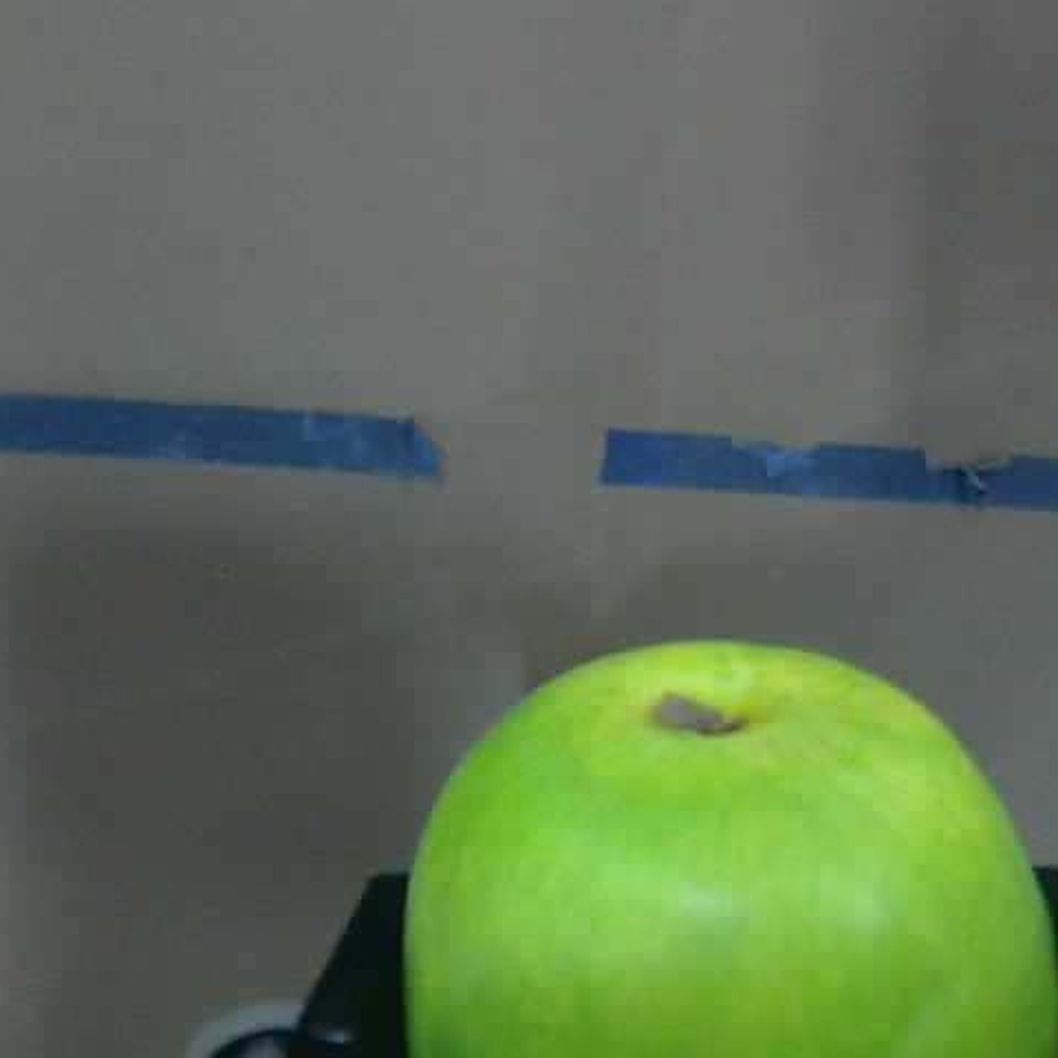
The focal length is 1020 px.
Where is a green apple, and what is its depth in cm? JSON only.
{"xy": [717, 849], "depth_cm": 13.1}
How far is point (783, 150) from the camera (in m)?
0.17
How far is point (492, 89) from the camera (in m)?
0.17
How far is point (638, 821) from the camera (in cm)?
13.5
